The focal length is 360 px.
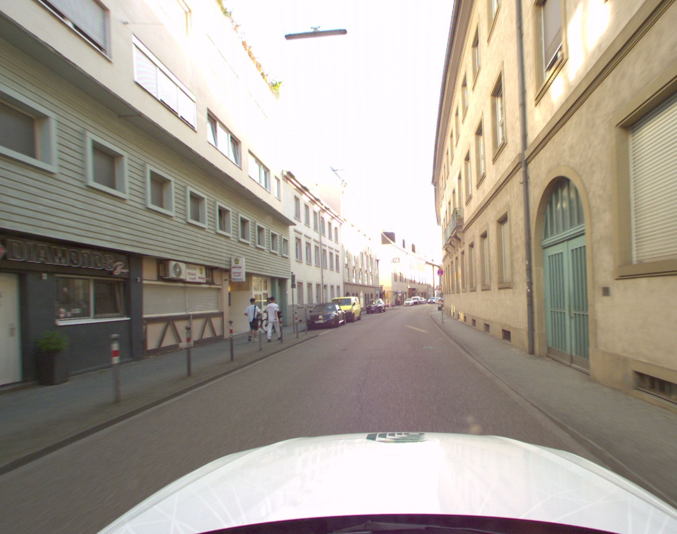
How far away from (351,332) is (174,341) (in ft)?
24.1

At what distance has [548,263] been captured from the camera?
26.0ft

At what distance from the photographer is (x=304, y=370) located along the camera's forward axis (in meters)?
8.10

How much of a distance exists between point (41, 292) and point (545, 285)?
10.9 m

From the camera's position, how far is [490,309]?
41.0ft

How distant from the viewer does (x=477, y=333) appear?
502 inches

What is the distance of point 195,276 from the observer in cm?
1337

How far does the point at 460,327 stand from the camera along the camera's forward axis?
15586 millimetres

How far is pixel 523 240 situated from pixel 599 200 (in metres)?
3.50

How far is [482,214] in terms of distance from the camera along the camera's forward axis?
13640 mm

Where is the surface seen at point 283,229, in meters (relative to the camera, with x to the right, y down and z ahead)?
(-3.12, -2.19, 22.70)

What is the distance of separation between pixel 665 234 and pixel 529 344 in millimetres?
4868

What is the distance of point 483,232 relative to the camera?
1353 cm

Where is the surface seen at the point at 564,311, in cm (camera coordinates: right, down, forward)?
(491, 94, 706)

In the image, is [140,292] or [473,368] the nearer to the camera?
[473,368]

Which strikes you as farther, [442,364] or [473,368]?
[442,364]

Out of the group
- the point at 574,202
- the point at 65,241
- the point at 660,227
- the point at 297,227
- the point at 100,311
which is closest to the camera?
the point at 660,227

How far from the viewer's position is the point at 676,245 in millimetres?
3876

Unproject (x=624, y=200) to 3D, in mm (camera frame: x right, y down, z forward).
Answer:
(4211, -975, 4774)

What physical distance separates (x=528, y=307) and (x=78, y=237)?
10448 millimetres

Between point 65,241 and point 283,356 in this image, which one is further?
point 283,356

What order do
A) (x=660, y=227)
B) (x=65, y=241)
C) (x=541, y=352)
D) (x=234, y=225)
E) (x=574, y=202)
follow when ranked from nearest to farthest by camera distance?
(x=660, y=227), (x=574, y=202), (x=541, y=352), (x=65, y=241), (x=234, y=225)

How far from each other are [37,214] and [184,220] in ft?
16.1
